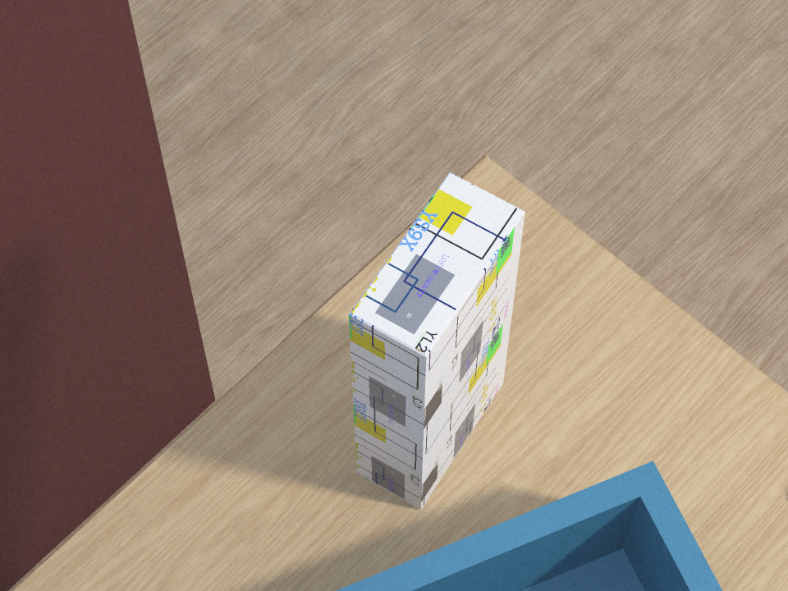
Between the spot at (199, 449) and the box at pixel (433, 338), how far is it in mm?
Answer: 218 millimeters.
What's the distance from my viewpoint to the box at pixel (433, 338) in mm?
Answer: 748 millimeters.
For the log: distance between the spot at (368, 368) and the spot at (689, 552) in mm?
Answer: 173 millimeters.
From the camera's point of view, which is nearer: the spot at (199, 449) or the spot at (368, 368)?
Answer: The spot at (368, 368).
Distance of the spot at (689, 552) from the lens in mm?
Answer: 815 millimeters.
what depth is the spot at (663, 503) at
(in mm)
Answer: 826 millimeters.
What depth would a depth sensor at the camera report for the spot at (485, 320) in mm?
Answer: 816 millimeters.
Q: distance between the spot at (663, 503) and the spot at (485, 320) in mm?
Answer: 120 millimeters.
